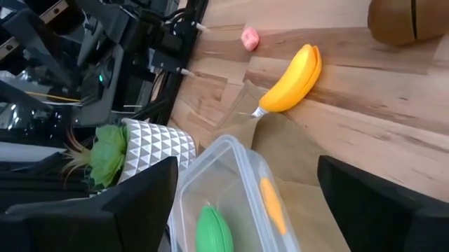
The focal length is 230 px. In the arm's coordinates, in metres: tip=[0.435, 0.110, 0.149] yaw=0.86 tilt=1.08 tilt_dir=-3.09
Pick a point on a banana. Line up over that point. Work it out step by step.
Banana: pixel (290, 80)
Going straight down, the gripper lands at: (379, 182)
Gap right in the image ≈ -0.057 m
Gap up in the image ≈ 0.116 m
Image right, in the arm's axes = (cos(yaw), sin(yaw)) = (cos(0.86), sin(0.86)) = (0.652, 0.758)
Image up, in the arm's axes = (-sin(yaw), cos(yaw)) = (-0.758, 0.652)
Move = gap right × image right + gap up × image up = -0.057 × (0.652, 0.758) + 0.116 × (-0.758, 0.652) = (-0.125, 0.032) m
Target = tip + move = (0.435, 0.110) + (-0.125, 0.032) = (0.310, 0.142) m
Length of the move = √((-0.125)² + 0.032²) = 0.129 m
Lined up before moving (within 0.02 m)? 0.129 ≥ 0.02, so no
